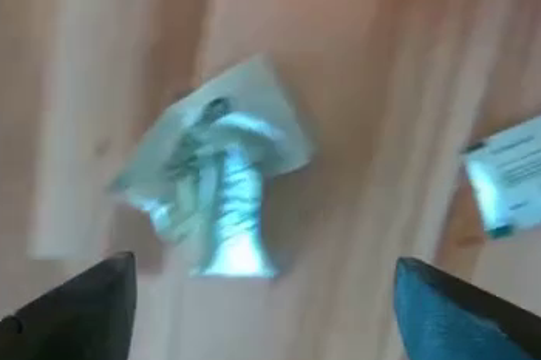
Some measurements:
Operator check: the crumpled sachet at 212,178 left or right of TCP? Left
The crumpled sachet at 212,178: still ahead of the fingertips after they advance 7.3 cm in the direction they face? No
